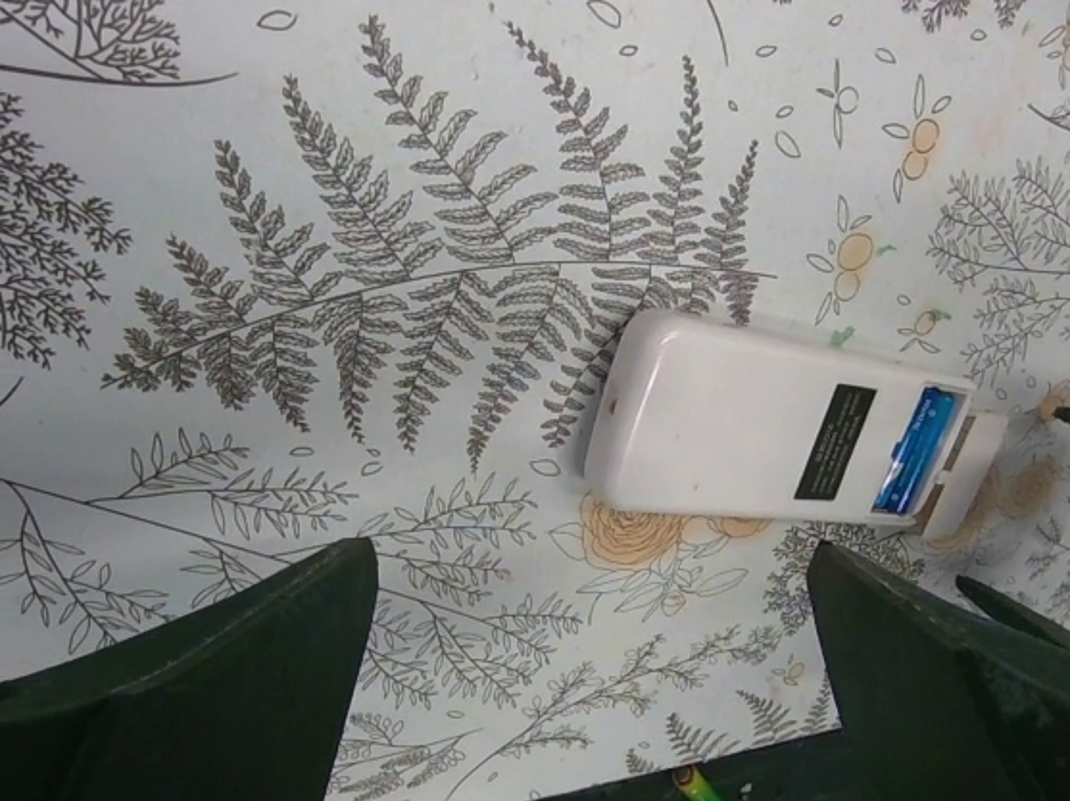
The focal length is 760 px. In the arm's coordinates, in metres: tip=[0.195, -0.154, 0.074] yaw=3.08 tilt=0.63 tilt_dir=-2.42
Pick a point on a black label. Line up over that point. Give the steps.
Black label: pixel (851, 402)
Where the gripper would land: (491, 450)
Offset right in the picture ≈ 0.103 m
Offset up in the picture ≈ 0.002 m
Picture right, in the arm's axes = (cos(yaw), sin(yaw)) = (cos(3.08), sin(3.08)) = (-0.998, 0.062)
Picture up, in the arm's axes = (-sin(yaw), cos(yaw)) = (-0.062, -0.998)
Move = offset right × picture right + offset up × picture up = 0.103 × (-0.998, 0.062) + 0.002 × (-0.062, -0.998) = (-0.103, 0.004) m
Goal = tip + move = (0.195, -0.154) + (-0.103, 0.004) = (0.092, -0.150) m
Distance to move = √((-0.103)² + 0.004²) = 0.103 m
Lined up before the move (within 0.02 m)? 0.103 ≥ 0.02, so no
